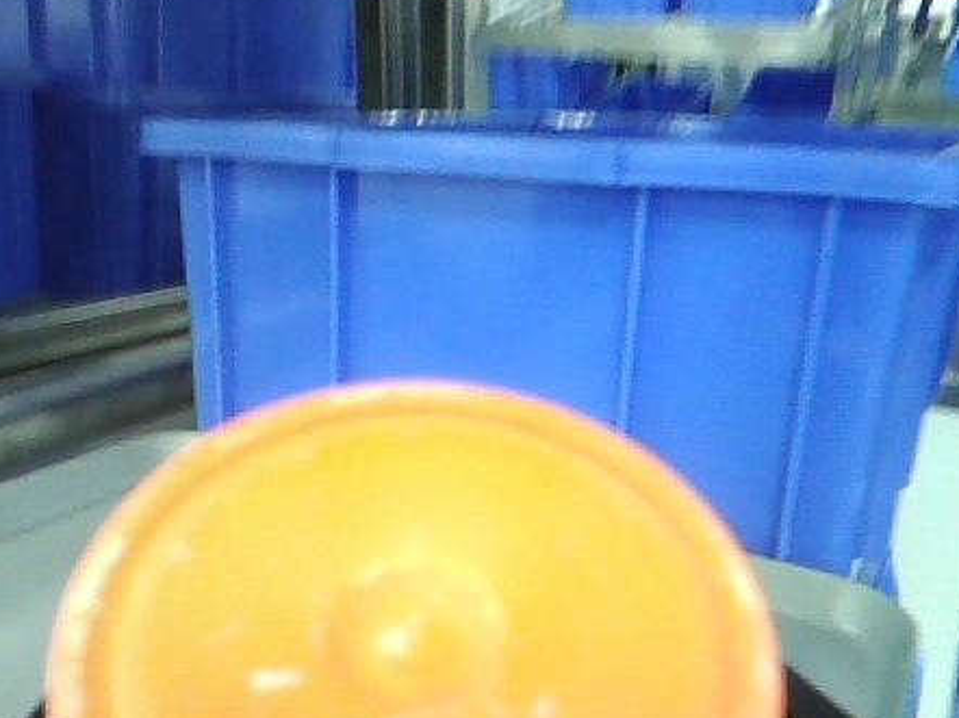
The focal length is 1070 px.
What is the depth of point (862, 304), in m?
0.372
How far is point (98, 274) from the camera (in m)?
0.868
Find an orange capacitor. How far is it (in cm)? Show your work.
Location: (411, 673)
Endpoints: (46, 677), (782, 677)
Apparent size = 782 − 46 = 736 px
Real size ≈ 5.5 cm
Depth = focal length × real size / apparent size = 1070 × 5.5 / 736 = 8.0 cm
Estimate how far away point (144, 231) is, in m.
0.858
